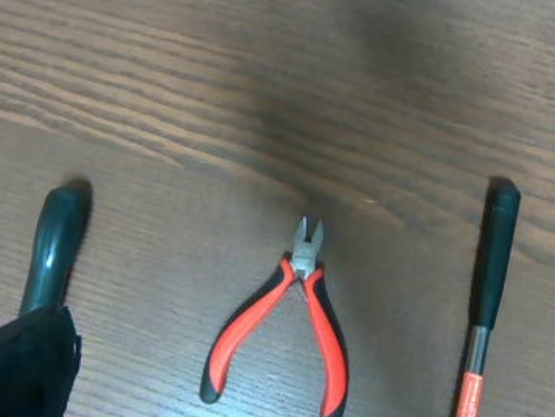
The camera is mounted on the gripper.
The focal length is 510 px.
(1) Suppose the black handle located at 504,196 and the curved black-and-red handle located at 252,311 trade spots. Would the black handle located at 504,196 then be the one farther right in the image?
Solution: no
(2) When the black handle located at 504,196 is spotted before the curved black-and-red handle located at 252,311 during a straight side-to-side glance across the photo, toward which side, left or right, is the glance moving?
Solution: left
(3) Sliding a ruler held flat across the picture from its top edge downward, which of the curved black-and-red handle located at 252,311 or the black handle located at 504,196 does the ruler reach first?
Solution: the black handle
